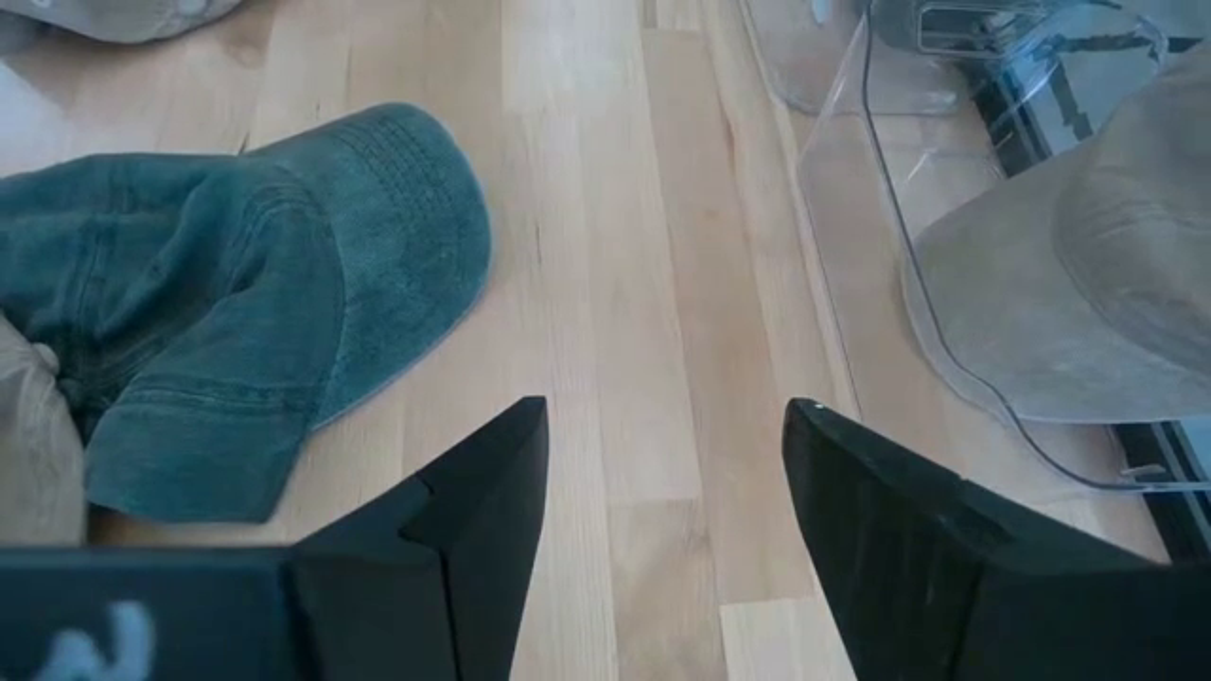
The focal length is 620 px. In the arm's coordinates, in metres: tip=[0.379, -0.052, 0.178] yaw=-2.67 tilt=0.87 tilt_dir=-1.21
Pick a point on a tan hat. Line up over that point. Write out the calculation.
Tan hat: pixel (1066, 263)
Going straight down, the gripper lands at: (568, 582)
Error right in the image ~ 0.224 m
Error up in the image ~ 0.135 m
Image right, in the arm's axes = (cos(yaw), sin(yaw)) = (cos(-2.67), sin(-2.67)) = (-0.891, -0.454)
Image up, in the arm's axes = (-sin(yaw), cos(yaw)) = (0.454, -0.891)
Move = error right * image right + error up * image up = 0.224 * (-0.891, -0.454) + 0.135 * (0.454, -0.891) = (-0.138, -0.222) m
Target = tip + move = (0.379, -0.052) + (-0.138, -0.222) = (0.241, -0.274) m
Length of the move = sqrt((-0.138)**2 + (-0.222)**2) = 0.261 m
Lined up before the move (within 0.02 m)? 0.261 >= 0.02, so no
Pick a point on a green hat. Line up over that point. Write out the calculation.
Green hat: pixel (233, 284)
Going straight down, the gripper lands at: (568, 582)
Error right in the image ~ -0.159 m
Error up in the image ~ 0.116 m
Image right, in the arm's axes = (cos(yaw), sin(yaw)) = (cos(-2.67), sin(-2.67)) = (-0.891, -0.454)
Image up, in the arm's axes = (-sin(yaw), cos(yaw)) = (0.454, -0.891)
Move = error right * image right + error up * image up = -0.159 * (-0.891, -0.454) + 0.116 * (0.454, -0.891) = (0.194, -0.031) m
Target = tip + move = (0.379, -0.052) + (0.194, -0.031) = (0.573, -0.083) m
Length of the move = sqrt(0.194**2 + (-0.031)**2) = 0.196 m
Lined up before the move (within 0.02 m)? 0.196 >= 0.02, so no
